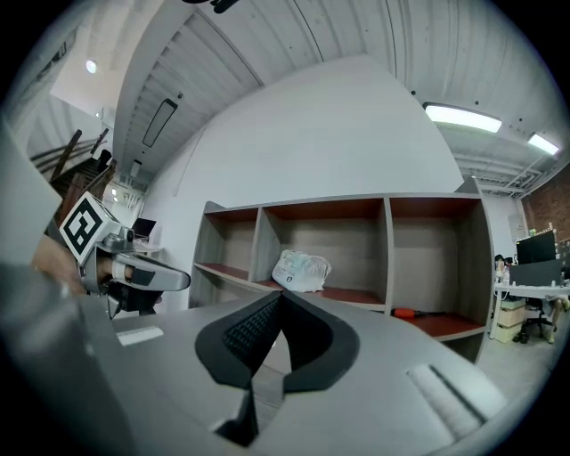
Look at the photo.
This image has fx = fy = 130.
- Can you tell how far pixel (348,201) is from the camera? Measure in cm. Roughly is fine.
- 28 centimeters
- At what distance from the camera does pixel (224,170) appear? Measure in cm. Roughly is fine.
- 77 centimeters
- Distance from camera to pixel (202,220) minus distance to pixel (236,334): what is it? Measure in cm. Roughly is fine.
- 45 centimeters
- Which sits in front relative to the camera, pixel (398,299) or pixel (190,138)?
- Pixel (398,299)
